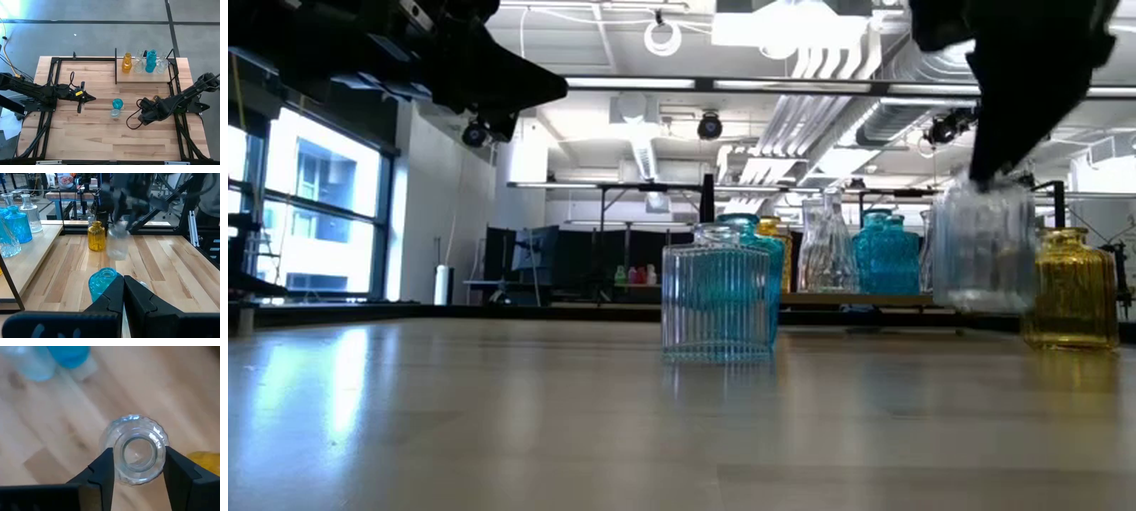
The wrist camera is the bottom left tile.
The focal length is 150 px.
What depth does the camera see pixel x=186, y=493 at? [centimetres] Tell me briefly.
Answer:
The distance from the camera to pixel x=186, y=493 is 6.3 cm.
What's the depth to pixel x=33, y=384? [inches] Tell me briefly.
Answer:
Pixel x=33, y=384 sits 9.0 in from the camera.
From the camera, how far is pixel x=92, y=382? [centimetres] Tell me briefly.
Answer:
In camera coordinates, pixel x=92, y=382 has a depth of 23.0 cm.
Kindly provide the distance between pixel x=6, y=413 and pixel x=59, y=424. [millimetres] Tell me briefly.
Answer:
The distance of pixel x=6, y=413 from pixel x=59, y=424 is about 76 mm.
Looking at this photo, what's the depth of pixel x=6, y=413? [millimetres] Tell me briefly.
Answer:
The camera is separated from pixel x=6, y=413 by 224 mm.
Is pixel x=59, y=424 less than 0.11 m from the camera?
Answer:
No.
